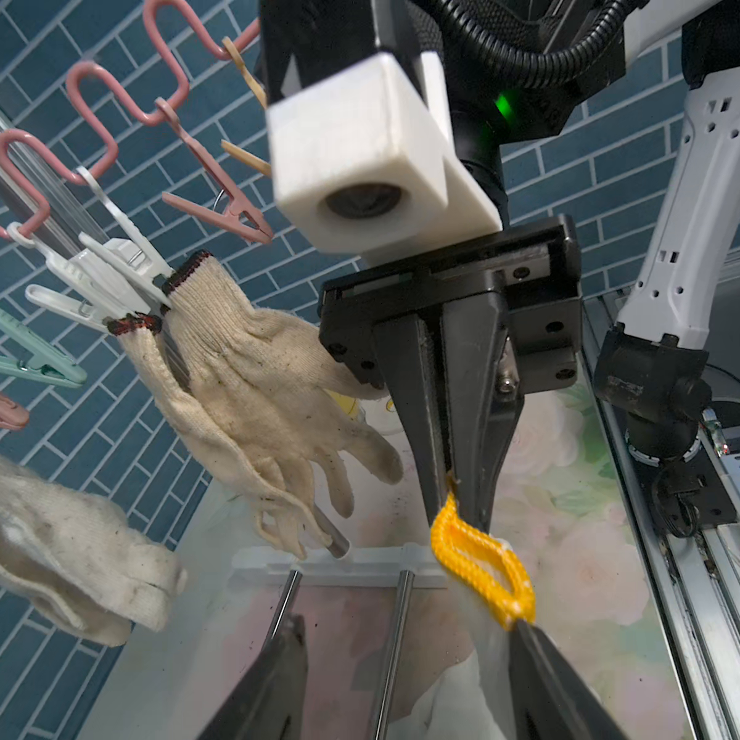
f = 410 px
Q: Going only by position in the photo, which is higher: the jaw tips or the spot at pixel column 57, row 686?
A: The jaw tips
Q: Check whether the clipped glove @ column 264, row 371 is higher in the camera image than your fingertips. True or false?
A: True
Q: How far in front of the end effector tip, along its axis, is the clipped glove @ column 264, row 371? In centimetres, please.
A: 19.1 cm
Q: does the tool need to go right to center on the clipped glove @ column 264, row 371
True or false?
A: False
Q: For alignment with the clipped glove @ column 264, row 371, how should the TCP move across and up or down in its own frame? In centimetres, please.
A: Left by 9.4 cm, down by 2.3 cm
